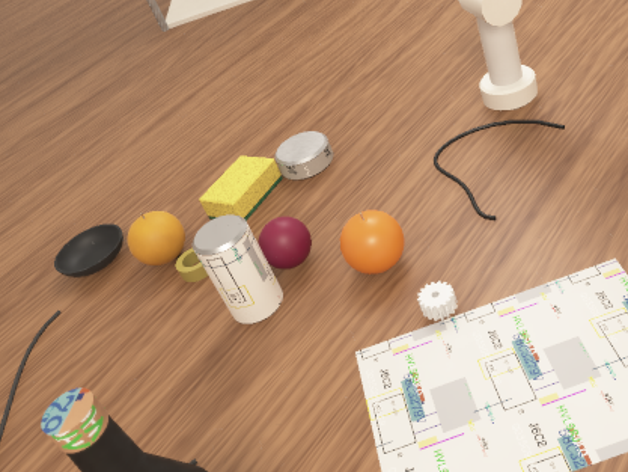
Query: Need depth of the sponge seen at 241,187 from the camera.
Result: ~104.2 cm.
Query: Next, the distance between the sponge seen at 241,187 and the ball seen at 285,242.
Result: ~18.9 cm.
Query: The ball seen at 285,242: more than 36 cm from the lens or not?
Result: Yes.
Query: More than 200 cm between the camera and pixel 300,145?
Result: No.
